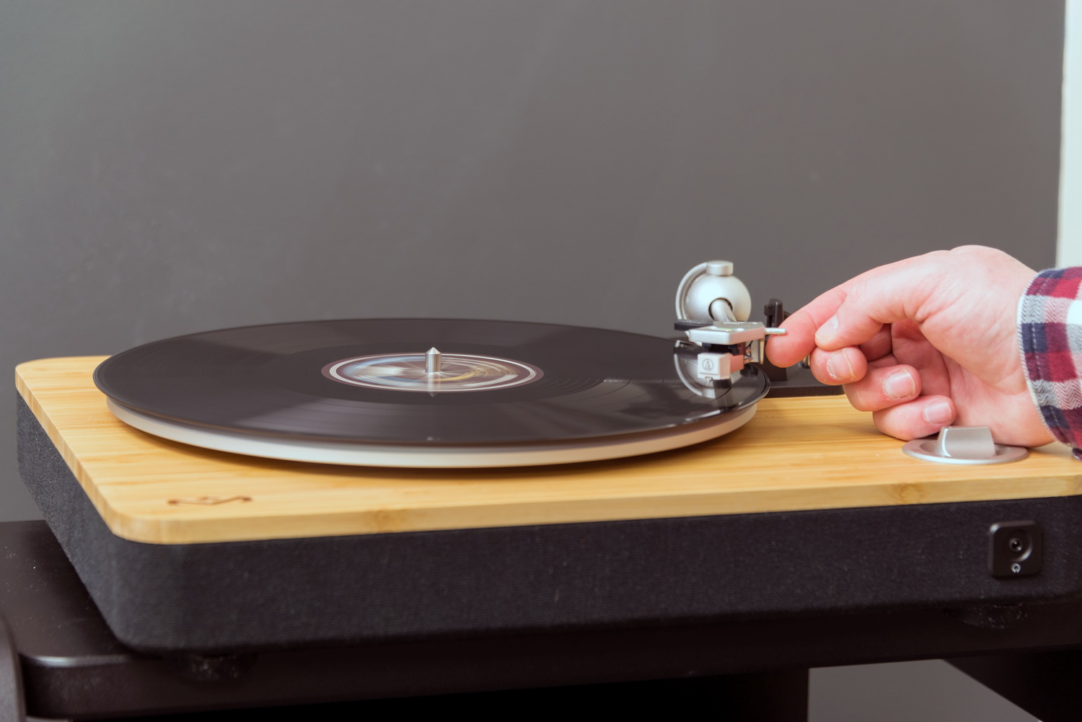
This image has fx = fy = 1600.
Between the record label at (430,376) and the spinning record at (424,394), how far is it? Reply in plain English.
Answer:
About 5.9 cm apart.
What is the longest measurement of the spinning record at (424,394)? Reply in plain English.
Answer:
I'd say 28.4 cm.
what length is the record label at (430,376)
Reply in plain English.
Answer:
Somewhere around 10.4 cm.
